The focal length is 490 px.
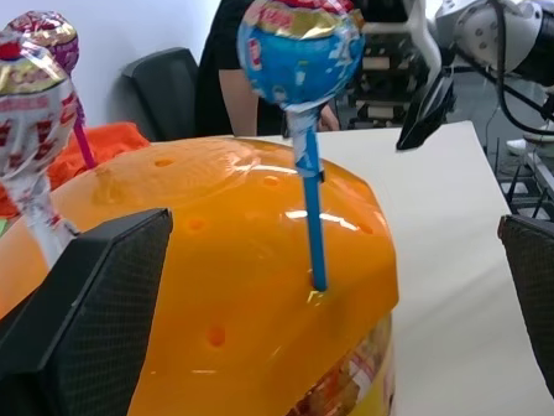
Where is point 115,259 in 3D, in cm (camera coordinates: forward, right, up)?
(7.5, -2.4, -0.8)

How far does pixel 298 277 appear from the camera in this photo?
0.493ft

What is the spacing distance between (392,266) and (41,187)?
111 millimetres

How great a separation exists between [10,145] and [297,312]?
0.284ft

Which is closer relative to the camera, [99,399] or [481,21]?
[99,399]

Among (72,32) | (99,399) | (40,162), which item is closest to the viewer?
(99,399)

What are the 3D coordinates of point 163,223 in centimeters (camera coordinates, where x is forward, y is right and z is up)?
(9.9, -2.2, -0.3)

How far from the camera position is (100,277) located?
0.07 metres

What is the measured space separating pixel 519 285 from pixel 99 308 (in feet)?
0.25

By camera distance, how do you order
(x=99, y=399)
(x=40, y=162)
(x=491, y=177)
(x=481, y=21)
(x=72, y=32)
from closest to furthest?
1. (x=99, y=399)
2. (x=40, y=162)
3. (x=72, y=32)
4. (x=481, y=21)
5. (x=491, y=177)

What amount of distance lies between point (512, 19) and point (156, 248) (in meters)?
0.34

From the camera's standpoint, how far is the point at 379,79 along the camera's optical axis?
0.33 m

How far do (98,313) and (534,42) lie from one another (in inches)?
14.82

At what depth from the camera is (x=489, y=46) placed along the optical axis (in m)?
0.35

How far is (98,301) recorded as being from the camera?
0.07m

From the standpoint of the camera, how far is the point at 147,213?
3.92 inches

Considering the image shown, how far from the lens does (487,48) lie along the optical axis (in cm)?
35.2

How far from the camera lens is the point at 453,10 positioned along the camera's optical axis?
1.148 feet

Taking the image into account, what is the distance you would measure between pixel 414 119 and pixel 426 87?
0.079ft

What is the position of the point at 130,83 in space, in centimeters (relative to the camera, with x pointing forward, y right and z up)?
(108.8, -32.2, 27.5)

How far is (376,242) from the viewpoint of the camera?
171 millimetres

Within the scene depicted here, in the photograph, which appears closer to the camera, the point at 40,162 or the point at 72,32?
the point at 40,162

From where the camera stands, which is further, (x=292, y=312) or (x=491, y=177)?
(x=491, y=177)
